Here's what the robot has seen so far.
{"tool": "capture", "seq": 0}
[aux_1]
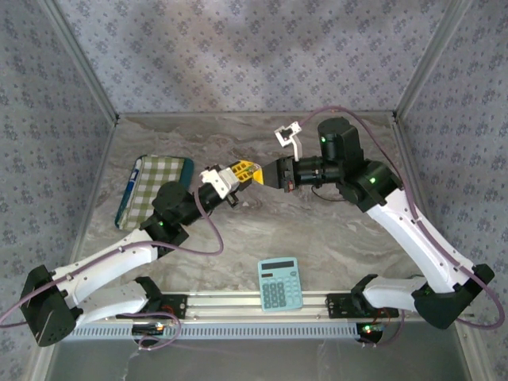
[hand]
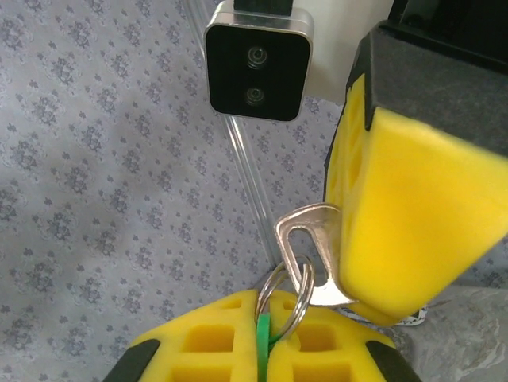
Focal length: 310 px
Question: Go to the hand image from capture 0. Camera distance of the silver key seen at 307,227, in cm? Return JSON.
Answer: {"estimate_cm": 7}

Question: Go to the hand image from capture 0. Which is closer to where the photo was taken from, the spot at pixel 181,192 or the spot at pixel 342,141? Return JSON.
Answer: {"estimate": "spot at pixel 342,141"}

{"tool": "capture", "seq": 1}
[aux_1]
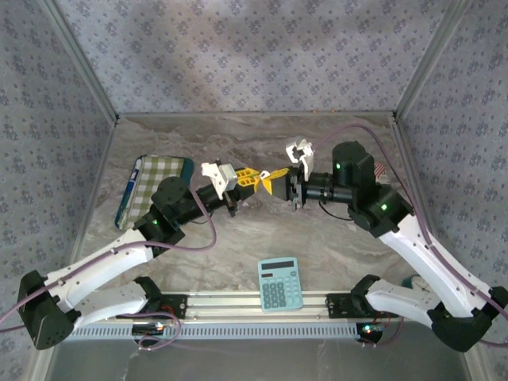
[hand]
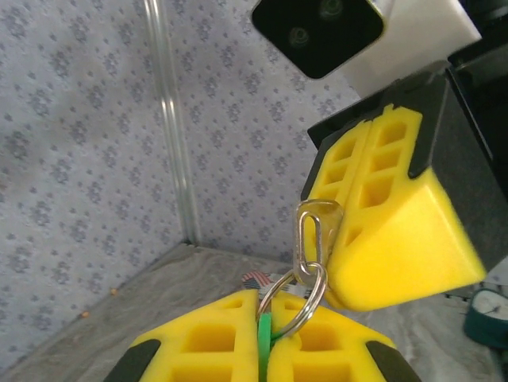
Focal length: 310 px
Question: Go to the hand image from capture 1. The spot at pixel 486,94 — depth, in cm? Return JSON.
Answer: {"estimate_cm": 11}

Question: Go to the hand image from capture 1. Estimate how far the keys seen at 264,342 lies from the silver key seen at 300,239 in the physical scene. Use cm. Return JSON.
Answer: {"estimate_cm": 3}

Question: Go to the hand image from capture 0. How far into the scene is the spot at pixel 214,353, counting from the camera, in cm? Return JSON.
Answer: {"estimate_cm": 6}

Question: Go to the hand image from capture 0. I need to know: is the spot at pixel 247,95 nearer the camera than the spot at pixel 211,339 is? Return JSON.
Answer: {"estimate": false}

